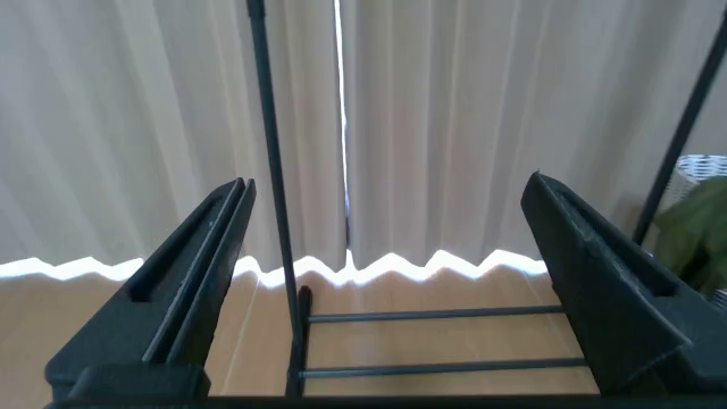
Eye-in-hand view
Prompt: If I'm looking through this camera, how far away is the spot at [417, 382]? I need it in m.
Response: 0.837 m

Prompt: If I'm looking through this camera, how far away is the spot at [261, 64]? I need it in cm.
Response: 59.0 cm

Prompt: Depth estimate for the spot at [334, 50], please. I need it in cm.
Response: 82.5 cm

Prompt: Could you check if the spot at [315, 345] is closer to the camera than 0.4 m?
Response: no

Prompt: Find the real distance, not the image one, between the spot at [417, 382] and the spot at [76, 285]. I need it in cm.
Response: 103.6 cm

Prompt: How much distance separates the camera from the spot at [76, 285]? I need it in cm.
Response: 111.0 cm

